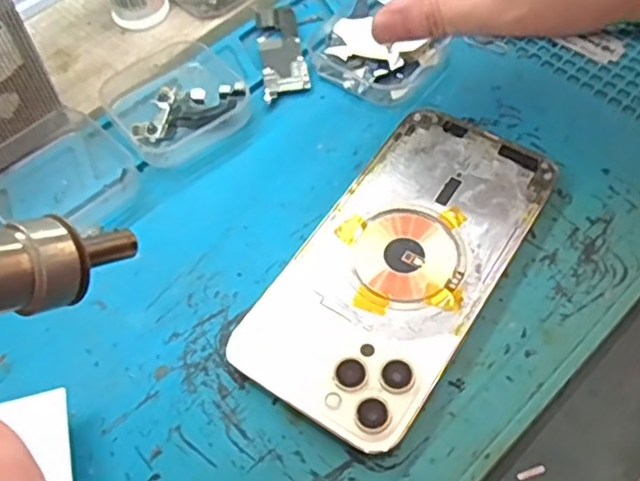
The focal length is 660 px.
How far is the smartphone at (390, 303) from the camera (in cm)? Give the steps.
Opposite edges: (477, 126), (298, 411)
Physical size across the view ≈ 14.4 cm
Size in the image = √((477 − 298)² + (411 − 126)²) = 337 px
Depth = focal length × physical size / size in the image = 660 × 14.4 / 337 = 28.2 cm
